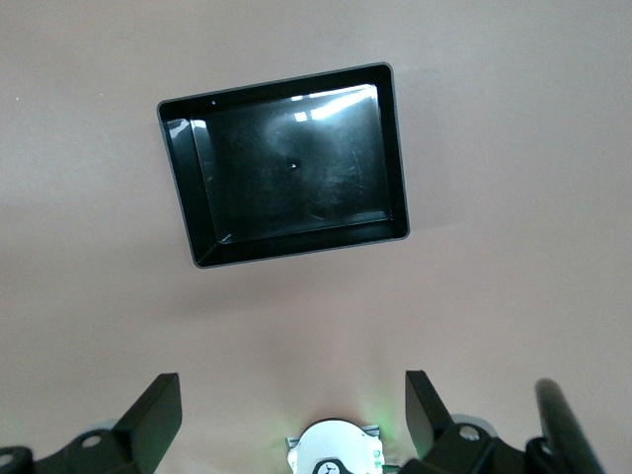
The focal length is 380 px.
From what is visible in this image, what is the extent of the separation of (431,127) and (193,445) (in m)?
0.760

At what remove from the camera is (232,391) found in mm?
739

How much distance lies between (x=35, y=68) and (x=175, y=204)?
11.86 inches

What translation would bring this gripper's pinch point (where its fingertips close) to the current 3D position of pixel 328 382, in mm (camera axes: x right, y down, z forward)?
(29, 214, 561)

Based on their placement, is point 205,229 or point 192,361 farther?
point 192,361

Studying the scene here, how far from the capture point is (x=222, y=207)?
651 millimetres

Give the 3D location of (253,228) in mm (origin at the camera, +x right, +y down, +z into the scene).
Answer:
(-112, -17, 657)

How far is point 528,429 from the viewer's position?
2.404 ft

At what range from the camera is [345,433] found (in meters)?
0.720

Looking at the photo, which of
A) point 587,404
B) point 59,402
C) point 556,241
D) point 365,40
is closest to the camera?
point 365,40

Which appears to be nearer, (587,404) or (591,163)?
(591,163)

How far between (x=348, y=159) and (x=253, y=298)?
297 millimetres

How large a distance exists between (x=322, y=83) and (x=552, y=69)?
35.2cm

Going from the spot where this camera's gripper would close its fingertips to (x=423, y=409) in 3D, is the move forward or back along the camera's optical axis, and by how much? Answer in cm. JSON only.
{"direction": "back", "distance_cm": 4.3}

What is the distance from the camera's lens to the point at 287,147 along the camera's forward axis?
2.038 feet

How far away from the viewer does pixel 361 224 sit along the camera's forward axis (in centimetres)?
64.4

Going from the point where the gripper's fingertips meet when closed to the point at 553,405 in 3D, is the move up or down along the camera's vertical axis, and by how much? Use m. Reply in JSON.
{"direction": "down", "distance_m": 0.023}

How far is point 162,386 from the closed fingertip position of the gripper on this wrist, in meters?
0.054

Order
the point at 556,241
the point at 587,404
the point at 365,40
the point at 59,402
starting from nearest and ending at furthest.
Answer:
the point at 365,40 → the point at 556,241 → the point at 587,404 → the point at 59,402

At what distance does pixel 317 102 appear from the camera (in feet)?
1.972

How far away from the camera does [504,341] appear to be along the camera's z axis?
0.690m

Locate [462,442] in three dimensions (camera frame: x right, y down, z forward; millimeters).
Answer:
(38, 54, 100)

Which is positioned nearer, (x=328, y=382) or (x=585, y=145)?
(x=585, y=145)

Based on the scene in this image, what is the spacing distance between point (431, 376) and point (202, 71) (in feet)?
2.177

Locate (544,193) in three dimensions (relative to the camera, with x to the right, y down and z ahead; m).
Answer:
(0.370, -0.075, 0.621)

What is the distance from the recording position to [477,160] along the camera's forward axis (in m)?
0.613

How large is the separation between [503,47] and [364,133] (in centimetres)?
24.0
